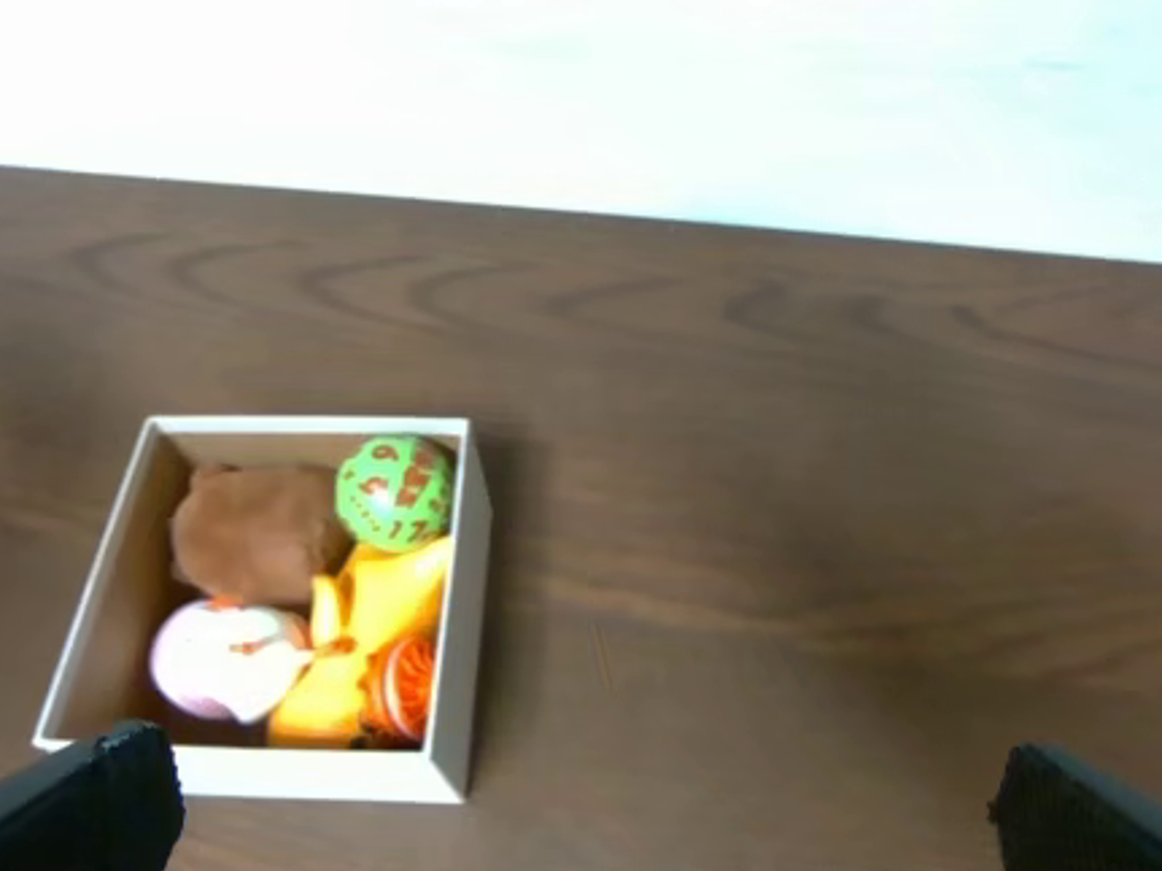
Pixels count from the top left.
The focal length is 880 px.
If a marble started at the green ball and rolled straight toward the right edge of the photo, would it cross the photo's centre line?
Yes.

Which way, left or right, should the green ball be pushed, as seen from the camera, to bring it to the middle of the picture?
Right.

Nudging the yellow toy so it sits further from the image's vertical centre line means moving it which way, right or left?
Left.

